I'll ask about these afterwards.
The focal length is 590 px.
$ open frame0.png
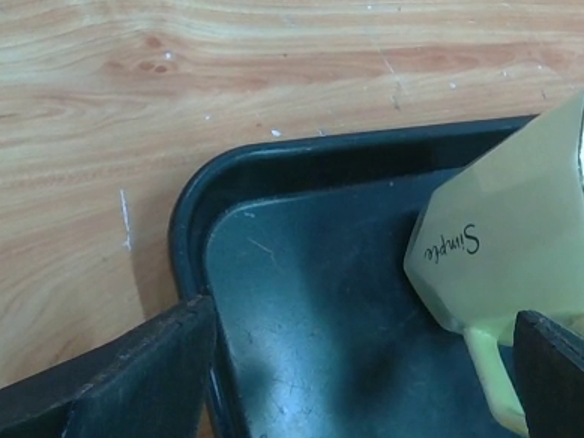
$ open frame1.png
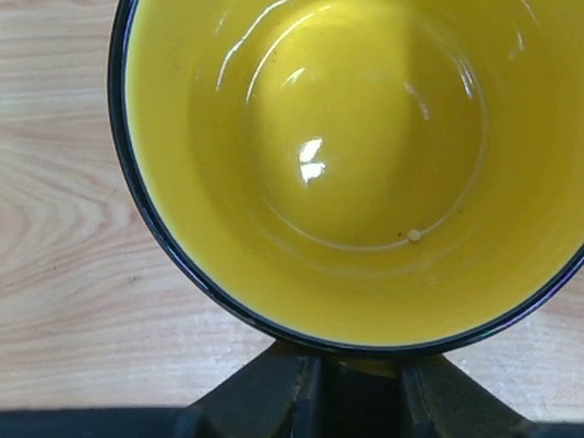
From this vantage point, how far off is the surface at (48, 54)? ~20.1 centimetres
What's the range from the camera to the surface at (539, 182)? ~11.0 centimetres
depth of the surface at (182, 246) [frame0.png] ~19.7 centimetres
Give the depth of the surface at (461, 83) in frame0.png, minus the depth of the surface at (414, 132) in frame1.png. 16.6 centimetres
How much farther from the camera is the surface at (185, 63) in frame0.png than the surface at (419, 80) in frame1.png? 11.2 centimetres
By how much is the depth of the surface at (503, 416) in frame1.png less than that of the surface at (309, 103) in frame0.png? 18.2 centimetres
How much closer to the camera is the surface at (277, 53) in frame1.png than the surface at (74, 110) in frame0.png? 9.0 centimetres
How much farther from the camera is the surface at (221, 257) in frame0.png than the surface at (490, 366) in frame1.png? 3.2 centimetres
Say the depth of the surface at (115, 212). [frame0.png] ~21.6 centimetres
